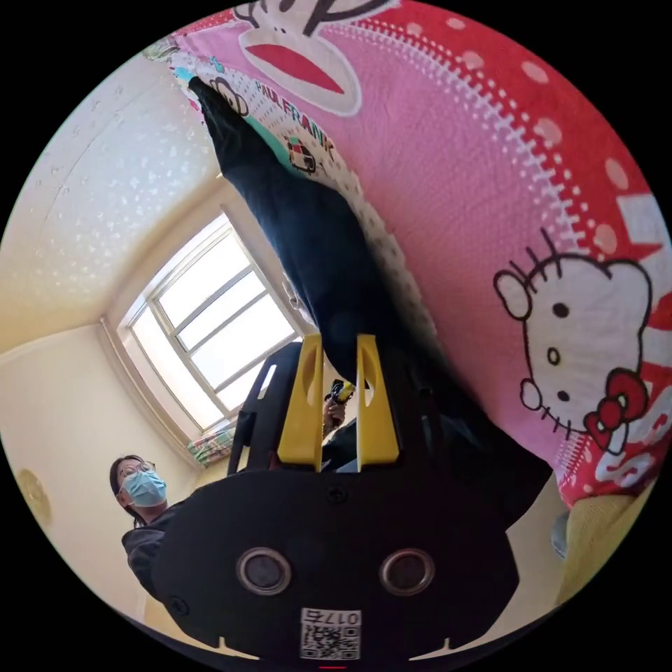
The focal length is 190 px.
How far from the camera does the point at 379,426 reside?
6.9cm

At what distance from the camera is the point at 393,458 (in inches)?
2.33

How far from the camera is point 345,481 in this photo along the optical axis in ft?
0.152

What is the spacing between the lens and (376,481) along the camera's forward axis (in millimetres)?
46

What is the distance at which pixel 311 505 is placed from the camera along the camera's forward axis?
0.040m

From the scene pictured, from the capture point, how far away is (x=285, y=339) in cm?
145.1

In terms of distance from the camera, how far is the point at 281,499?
41mm

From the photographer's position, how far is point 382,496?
4.2cm
